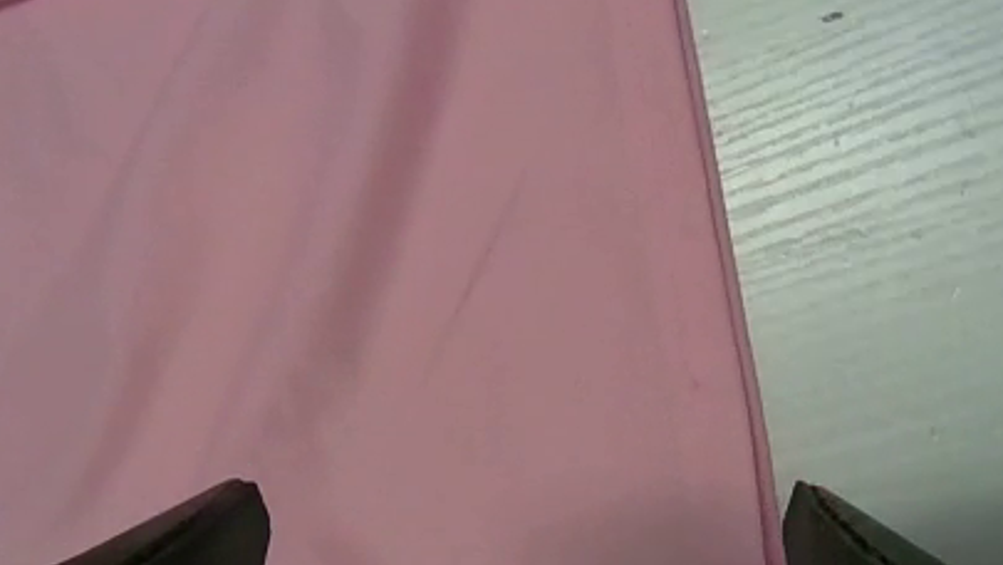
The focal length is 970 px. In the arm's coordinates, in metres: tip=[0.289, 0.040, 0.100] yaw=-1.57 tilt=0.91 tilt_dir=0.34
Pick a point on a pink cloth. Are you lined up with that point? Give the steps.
Pink cloth: at (231, 132)
Spot straight below the gripper: (684, 454)
Offset right in the picture ≈ -0.132 m
Offset up in the picture ≈ 0.085 m
Picture right, in the arm's axes = (cos(yaw), sin(yaw)) = (cos(-1.57), sin(-1.57)) = (0.001, -1.000)
Picture up, in the arm's axes = (-sin(yaw), cos(yaw)) = (1.000, 0.001)
Move = offset right × picture right + offset up × picture up = -0.132 × (0.001, -1.000) + 0.085 × (1.000, 0.001) = (0.085, 0.132) m
Goal = tip + move = (0.289, 0.040) + (0.085, 0.132) = (0.374, 0.172) m
Distance to move = √(0.085² + 0.132²) = 0.157 m
Lined up (within 0.02 m)? 0.157 ≥ 0.02, so no
